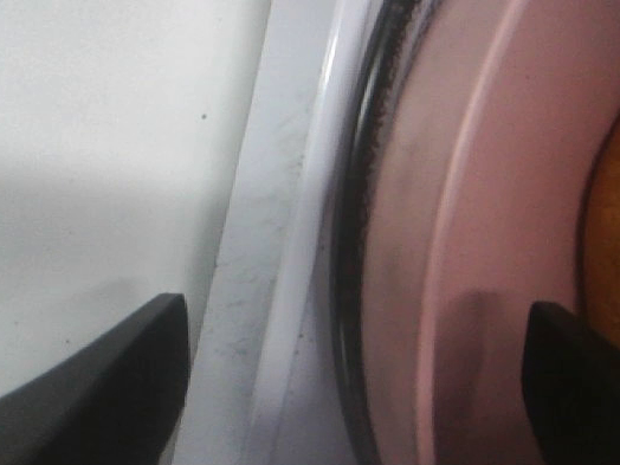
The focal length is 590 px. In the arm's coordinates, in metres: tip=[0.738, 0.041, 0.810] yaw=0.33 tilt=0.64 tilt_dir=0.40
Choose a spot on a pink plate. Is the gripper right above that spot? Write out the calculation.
Pink plate: at (560, 18)
Spot straight below the gripper: (335, 318)
Error right in the image ≈ 0.061 m
Error up in the image ≈ 0.061 m
Image right, in the arm's axes = (cos(yaw), sin(yaw)) = (cos(0.33), sin(0.33)) = (0.946, 0.324)
Image up, in the arm's axes = (-sin(yaw), cos(yaw)) = (-0.324, 0.946)
Move = error right * image right + error up * image up = 0.061 * (0.946, 0.324) + 0.061 * (-0.324, 0.946) = (0.038, 0.077) m
Goal = tip + move = (0.738, 0.041) + (0.038, 0.077) = (0.776, 0.118) m
Distance to move = sqrt(0.038^2 + 0.077^2) = 0.086 m
Lined up (within 0.02 m)? 0.086 >= 0.02, so no
